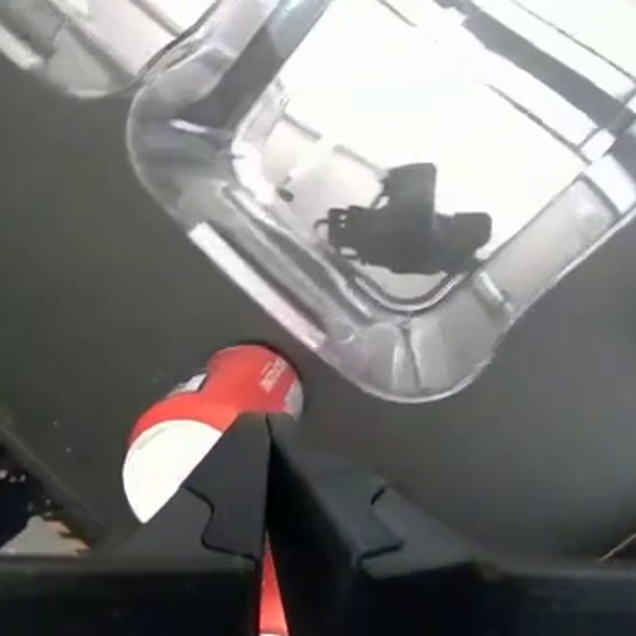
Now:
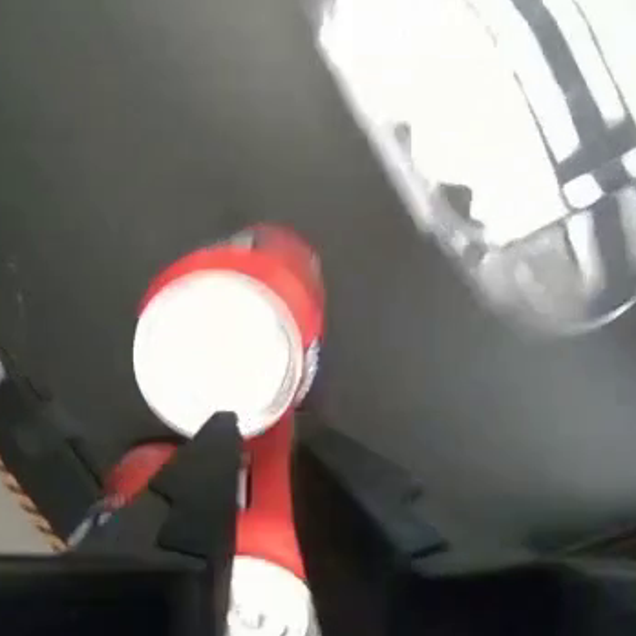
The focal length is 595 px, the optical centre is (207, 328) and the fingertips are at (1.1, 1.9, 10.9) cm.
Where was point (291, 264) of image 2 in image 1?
[236, 388]
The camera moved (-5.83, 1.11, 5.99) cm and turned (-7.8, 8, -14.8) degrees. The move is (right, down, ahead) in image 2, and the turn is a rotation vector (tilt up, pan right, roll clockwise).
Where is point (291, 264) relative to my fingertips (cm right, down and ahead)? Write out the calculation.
Match in image 1: (236, 388)
Lens distortion: small
Without the rotation = (236, 388) rotated by (7.8, -8, 14.8) degrees = (148, 302)
Parallax in x = 148 - 291 = -143 px
Pixels from centre = 148 - 207 = -59 px
Depth = (focal length · move right - pixels from centre · move ahead) / parallax = (595 · (-5.83) - (-59) · 5.99) / (-143) = (-3468.85 - (-353.41)) / (-143) = -3115.44 / (-143) = 21.8 cm
Right of the camera = (x - centre x) · depth / focal length = (291 - 207) · 21.8 / 595 = 3.1 cm
Down from the camera = (y - centre y) · depth / focal length = (264 - 328) · 21.8 / 595 = -2.3 cm
From the fingertips = (right, down, depth) - fingertips = (3.1, -2.3, 21.8) - (1.1, 1.9, 10.9) = (2.0, -4.2, 10.9) cm
Between the fingers? no
